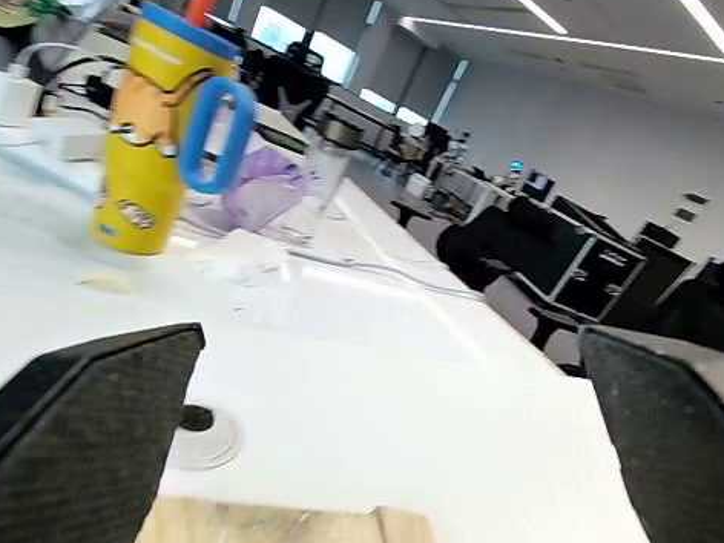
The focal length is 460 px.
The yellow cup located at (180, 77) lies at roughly 38.2 cm from the camera.
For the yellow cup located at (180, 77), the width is 11.5 cm.
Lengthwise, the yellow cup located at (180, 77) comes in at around 20.5 cm.
